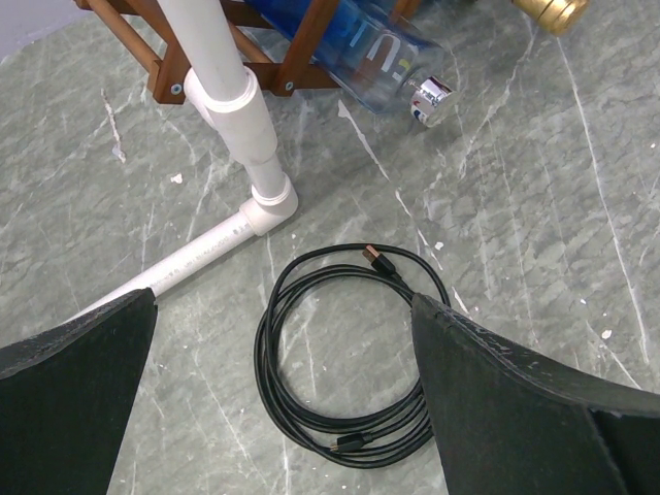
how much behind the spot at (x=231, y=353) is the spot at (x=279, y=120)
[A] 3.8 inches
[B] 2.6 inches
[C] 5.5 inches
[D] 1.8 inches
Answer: [B]
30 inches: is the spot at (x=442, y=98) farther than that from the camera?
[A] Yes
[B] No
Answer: [B]
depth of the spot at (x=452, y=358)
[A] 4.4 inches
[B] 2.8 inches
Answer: [A]
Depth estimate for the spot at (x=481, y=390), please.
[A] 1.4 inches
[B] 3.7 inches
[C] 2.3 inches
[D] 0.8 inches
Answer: [B]
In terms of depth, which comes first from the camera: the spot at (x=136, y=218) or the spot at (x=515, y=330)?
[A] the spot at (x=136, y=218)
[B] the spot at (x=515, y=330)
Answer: [B]
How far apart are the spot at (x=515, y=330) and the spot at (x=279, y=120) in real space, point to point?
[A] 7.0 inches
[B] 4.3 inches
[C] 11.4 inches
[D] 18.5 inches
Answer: [C]
